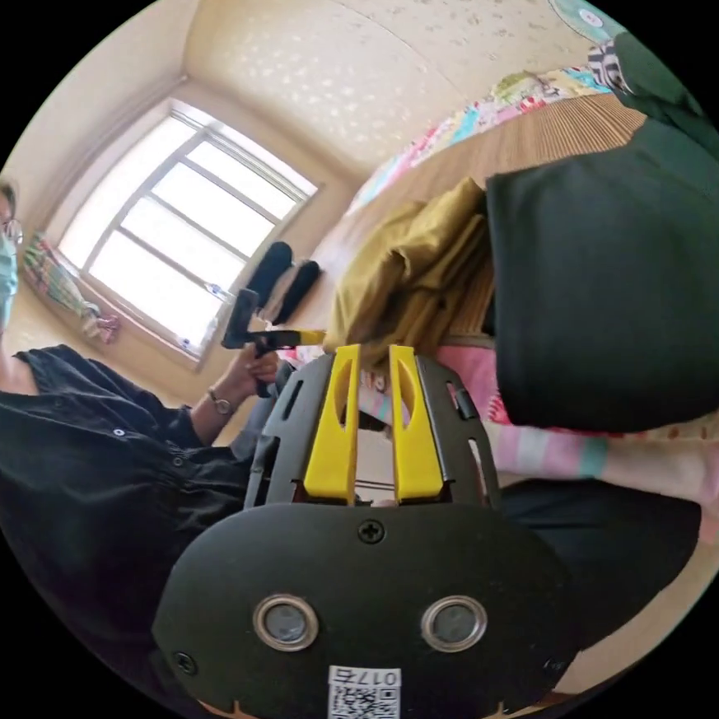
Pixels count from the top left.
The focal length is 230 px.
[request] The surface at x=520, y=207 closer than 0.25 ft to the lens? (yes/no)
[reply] No
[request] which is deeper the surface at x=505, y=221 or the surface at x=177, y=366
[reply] The surface at x=177, y=366
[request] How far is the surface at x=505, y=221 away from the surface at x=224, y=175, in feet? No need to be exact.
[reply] 9 ft
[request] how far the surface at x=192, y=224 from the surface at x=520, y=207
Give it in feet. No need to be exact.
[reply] 8 ft
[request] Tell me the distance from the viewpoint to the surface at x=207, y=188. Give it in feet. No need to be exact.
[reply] 5 ft
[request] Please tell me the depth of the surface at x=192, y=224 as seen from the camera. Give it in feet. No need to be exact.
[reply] 5 ft
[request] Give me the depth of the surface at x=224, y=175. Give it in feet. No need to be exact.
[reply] 5 ft
